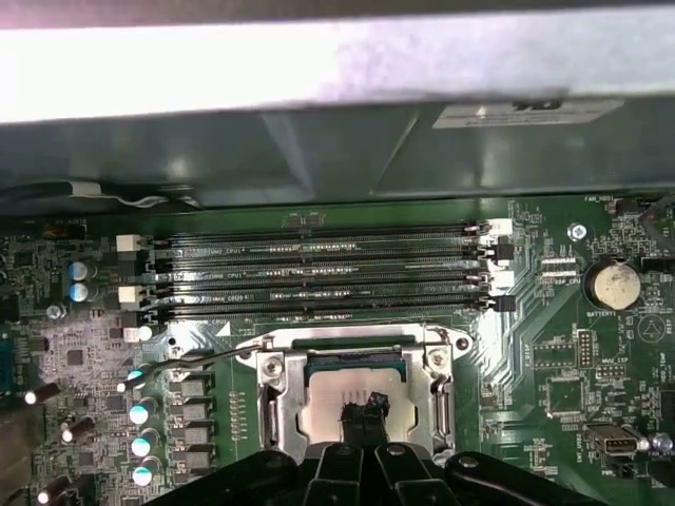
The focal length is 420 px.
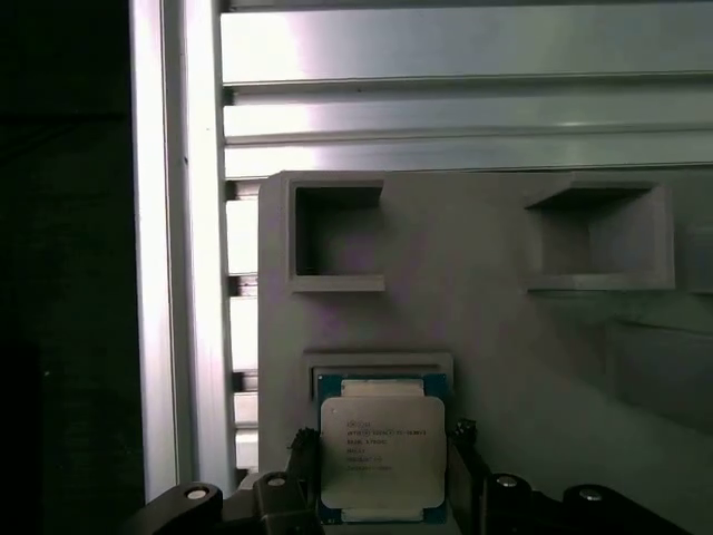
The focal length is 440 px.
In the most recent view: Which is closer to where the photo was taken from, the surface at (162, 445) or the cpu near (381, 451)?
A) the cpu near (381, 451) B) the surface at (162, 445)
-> A) the cpu near (381, 451)
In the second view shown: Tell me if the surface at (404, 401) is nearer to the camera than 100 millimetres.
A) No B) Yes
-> A) No
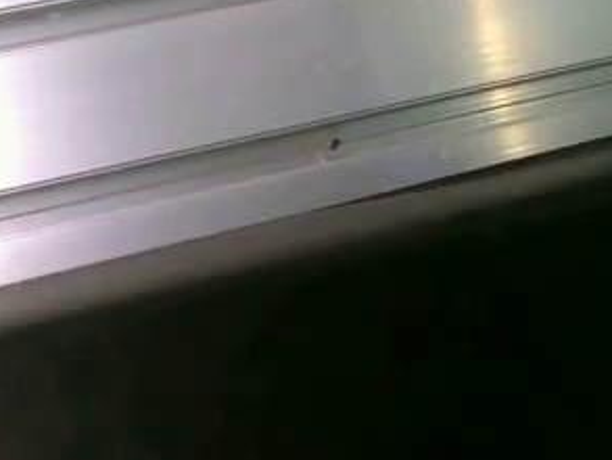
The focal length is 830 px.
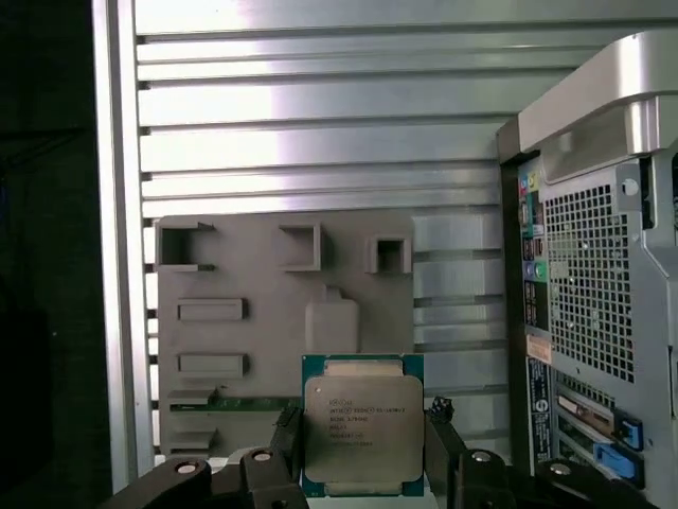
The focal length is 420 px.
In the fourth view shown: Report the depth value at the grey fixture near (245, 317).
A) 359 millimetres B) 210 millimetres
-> A) 359 millimetres
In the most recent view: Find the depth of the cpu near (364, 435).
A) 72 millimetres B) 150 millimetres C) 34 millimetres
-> B) 150 millimetres
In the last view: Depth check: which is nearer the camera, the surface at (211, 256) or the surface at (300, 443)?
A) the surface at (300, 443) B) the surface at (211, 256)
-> A) the surface at (300, 443)
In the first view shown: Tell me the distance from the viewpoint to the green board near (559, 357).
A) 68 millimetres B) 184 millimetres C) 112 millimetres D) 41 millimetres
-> B) 184 millimetres
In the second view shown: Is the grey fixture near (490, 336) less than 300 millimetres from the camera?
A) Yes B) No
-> A) Yes
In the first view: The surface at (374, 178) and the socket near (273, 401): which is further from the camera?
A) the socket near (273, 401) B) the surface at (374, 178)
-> A) the socket near (273, 401)
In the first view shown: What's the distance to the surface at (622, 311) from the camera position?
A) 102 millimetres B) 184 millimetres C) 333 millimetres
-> B) 184 millimetres
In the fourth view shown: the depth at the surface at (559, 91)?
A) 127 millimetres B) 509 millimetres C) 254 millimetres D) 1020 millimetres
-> C) 254 millimetres
